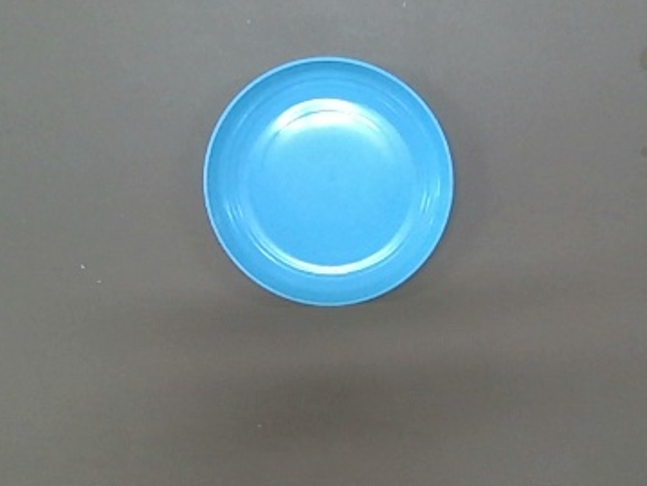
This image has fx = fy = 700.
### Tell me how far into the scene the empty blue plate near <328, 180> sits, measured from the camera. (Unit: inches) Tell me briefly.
Looks like 22.5in.

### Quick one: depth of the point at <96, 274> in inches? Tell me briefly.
Roughly 23.6in.

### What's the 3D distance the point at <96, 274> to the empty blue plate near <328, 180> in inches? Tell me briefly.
Looks like 8.3in.

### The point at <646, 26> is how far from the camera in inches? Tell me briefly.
Estimated at 21.6in.

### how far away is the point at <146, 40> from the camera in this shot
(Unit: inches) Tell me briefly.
Maybe 22.4in.

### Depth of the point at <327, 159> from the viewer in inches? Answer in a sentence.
I'd estimate 22.4in.

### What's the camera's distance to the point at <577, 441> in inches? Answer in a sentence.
I'd say 23.7in.

